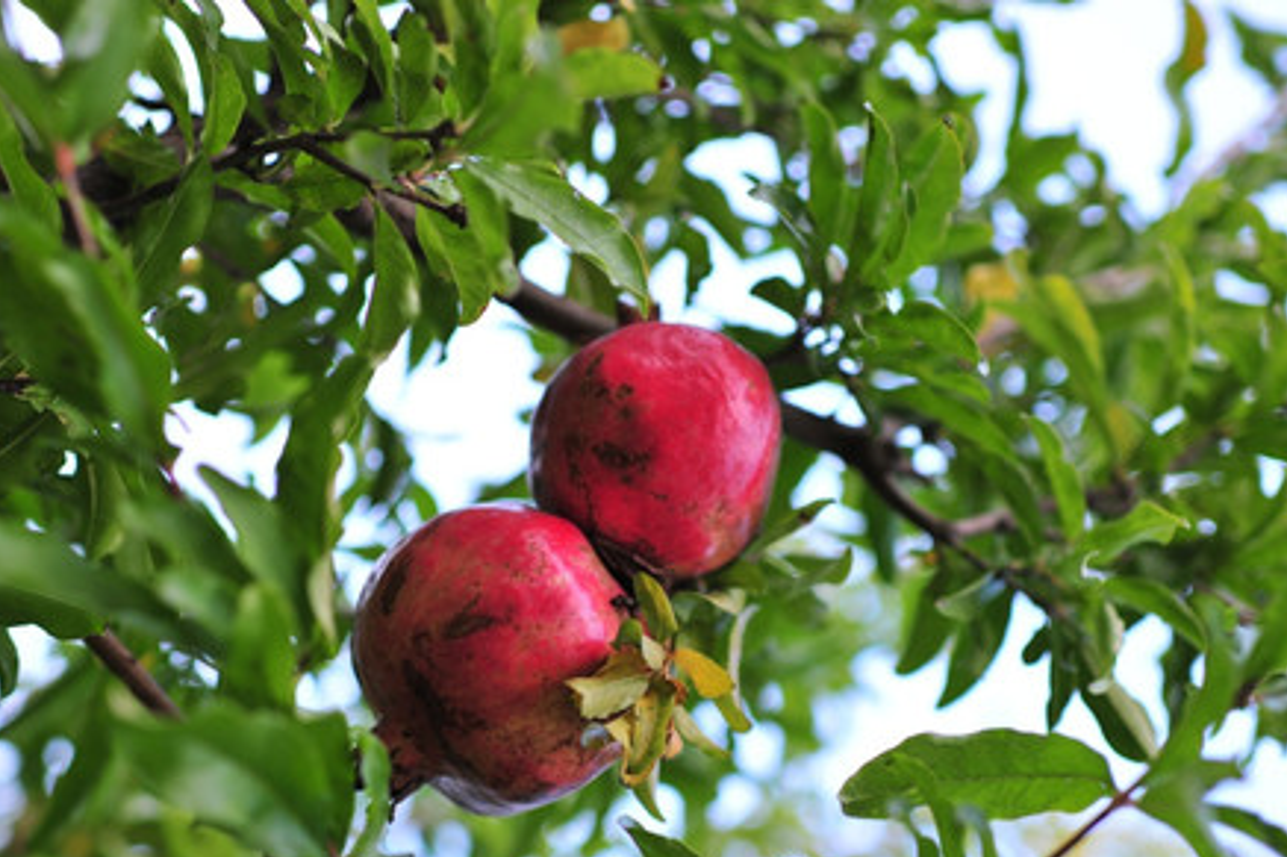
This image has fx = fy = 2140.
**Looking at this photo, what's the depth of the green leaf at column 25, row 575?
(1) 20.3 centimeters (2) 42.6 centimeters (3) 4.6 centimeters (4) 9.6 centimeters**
2

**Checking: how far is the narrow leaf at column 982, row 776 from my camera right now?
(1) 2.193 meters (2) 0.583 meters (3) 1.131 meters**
2

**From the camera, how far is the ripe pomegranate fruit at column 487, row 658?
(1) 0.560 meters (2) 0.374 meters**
1

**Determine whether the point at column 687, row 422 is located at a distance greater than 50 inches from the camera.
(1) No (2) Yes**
1

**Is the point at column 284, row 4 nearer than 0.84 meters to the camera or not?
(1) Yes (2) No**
1

